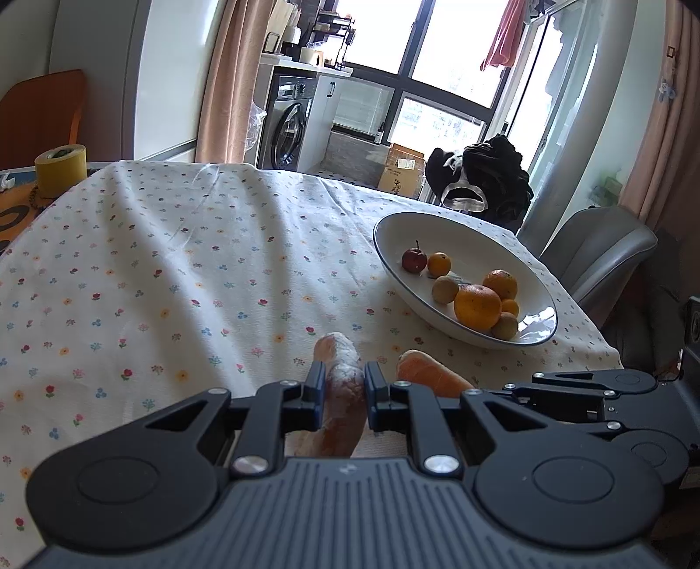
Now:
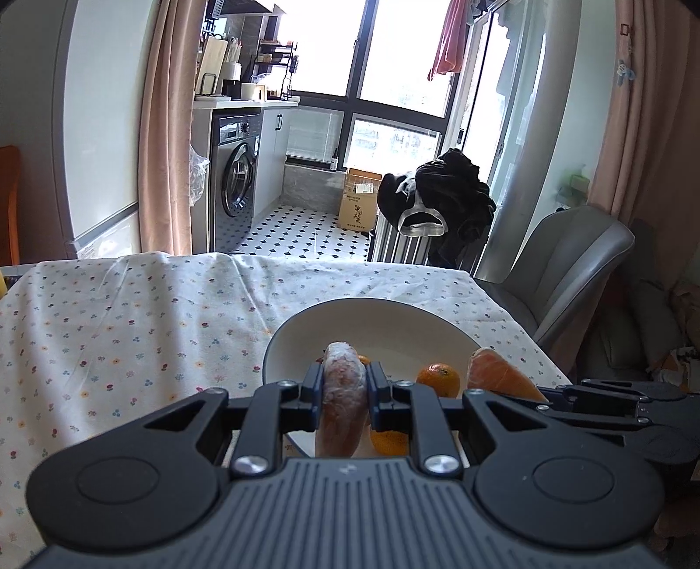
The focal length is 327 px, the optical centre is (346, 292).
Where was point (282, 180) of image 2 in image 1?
[326, 146]
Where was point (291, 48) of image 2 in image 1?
[349, 21]
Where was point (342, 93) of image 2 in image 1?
[395, 70]
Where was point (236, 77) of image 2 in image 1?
[295, 41]
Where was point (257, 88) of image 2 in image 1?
[315, 53]
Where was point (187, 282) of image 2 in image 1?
[283, 186]
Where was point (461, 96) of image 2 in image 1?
[510, 91]
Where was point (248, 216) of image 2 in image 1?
hidden
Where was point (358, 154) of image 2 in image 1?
[403, 131]
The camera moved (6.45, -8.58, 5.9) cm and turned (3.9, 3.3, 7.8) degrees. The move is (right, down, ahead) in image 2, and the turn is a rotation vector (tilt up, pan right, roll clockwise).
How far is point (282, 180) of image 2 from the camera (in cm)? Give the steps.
Same point in image 1: (326, 146)
Lens distortion: too large to triangulate
Depth ≈ 266.3 cm
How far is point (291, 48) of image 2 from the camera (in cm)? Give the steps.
Same point in image 1: (349, 21)
Lens distortion: too large to triangulate
Depth ≈ 208.9 cm
